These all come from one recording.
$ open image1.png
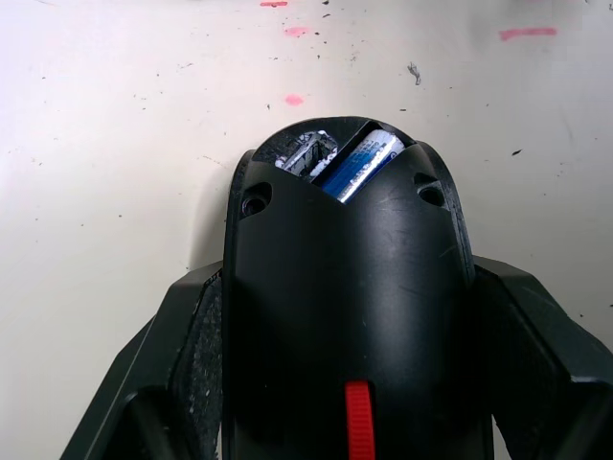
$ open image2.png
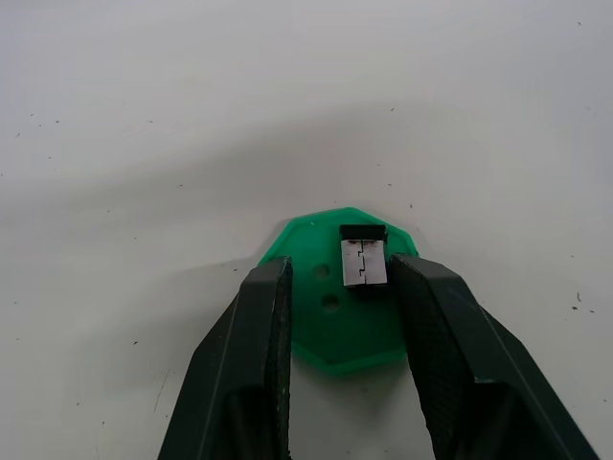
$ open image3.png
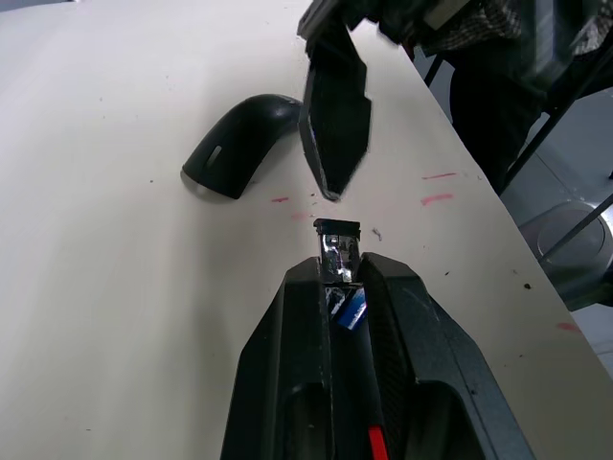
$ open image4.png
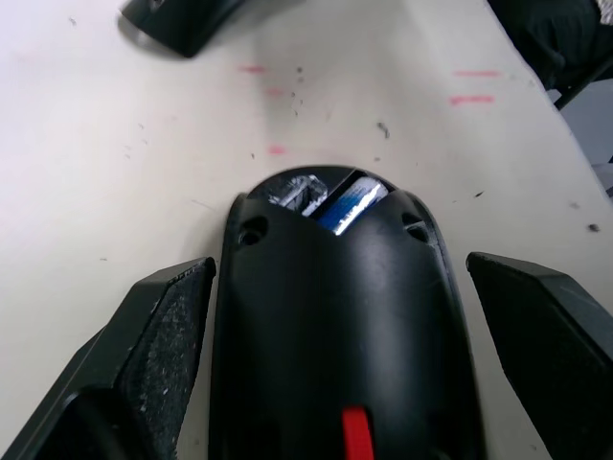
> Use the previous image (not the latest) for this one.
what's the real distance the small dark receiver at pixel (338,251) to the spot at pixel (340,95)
~7.0 cm
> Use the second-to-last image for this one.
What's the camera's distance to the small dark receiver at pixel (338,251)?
Maybe 11.0 cm.
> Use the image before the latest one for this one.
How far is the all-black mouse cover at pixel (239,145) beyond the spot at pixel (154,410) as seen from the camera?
About 9.5 cm.
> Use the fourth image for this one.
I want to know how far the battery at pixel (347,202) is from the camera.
About 11.1 cm.
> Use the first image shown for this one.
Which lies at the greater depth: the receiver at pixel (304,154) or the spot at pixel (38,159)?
It would be the spot at pixel (38,159).
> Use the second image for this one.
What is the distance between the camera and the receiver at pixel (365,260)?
Roughly 10.5 cm.
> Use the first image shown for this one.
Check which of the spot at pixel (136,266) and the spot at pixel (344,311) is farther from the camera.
That would be the spot at pixel (136,266).
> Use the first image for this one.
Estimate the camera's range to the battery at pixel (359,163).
Close to 9.4 cm.
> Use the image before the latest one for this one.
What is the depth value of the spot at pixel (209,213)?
That's 24.3 cm.
